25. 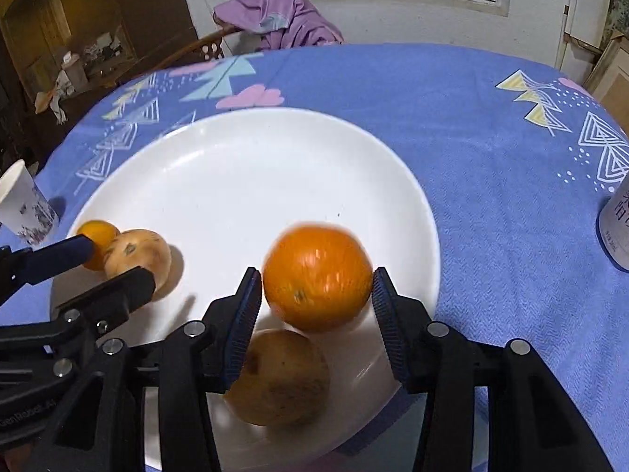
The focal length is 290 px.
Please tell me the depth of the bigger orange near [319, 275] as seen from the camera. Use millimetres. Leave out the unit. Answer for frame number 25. 105
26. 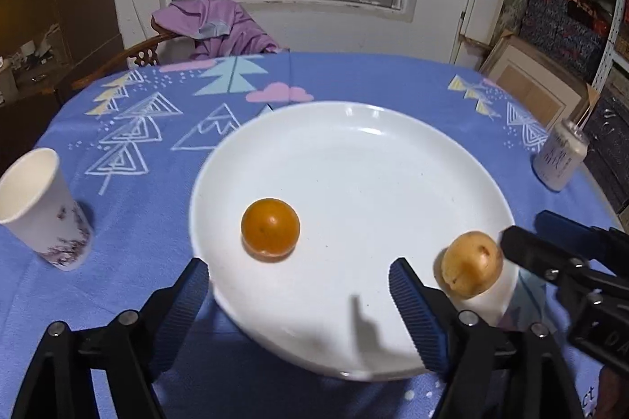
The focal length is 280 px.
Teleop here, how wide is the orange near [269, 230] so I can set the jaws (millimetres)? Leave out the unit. 37
